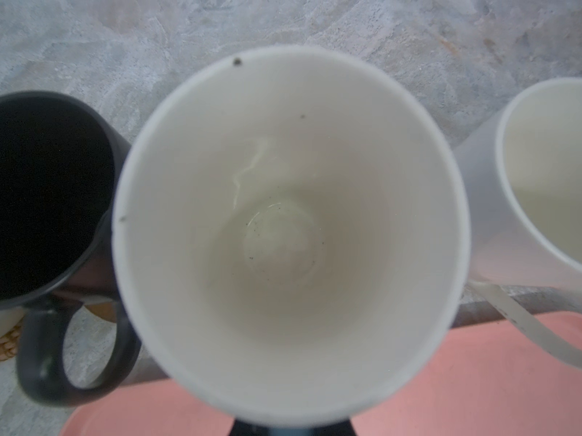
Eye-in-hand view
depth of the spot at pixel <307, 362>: 6.6 cm.
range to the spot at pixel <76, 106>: 9.8 cm.
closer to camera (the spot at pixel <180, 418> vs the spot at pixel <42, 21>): The spot at pixel <180, 418>.
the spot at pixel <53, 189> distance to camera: 13.0 cm.
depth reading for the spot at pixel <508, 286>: 19.1 cm.
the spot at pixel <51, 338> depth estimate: 9.2 cm.
